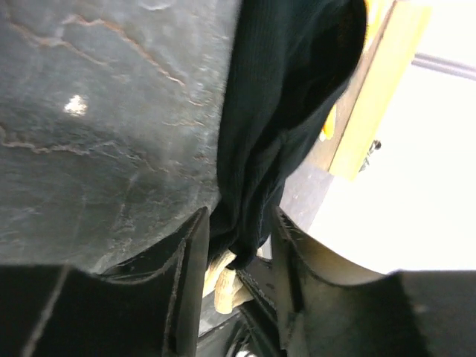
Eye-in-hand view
Input: Along the approach axis only, how far from the fingertips to the black cloth at (296, 52)?
Options: 0.10 m | 0.07 m
Output: 0.07 m
Input: The black cloth at (296, 52) on the left side of the tool?
Options: Yes | No
Output: No
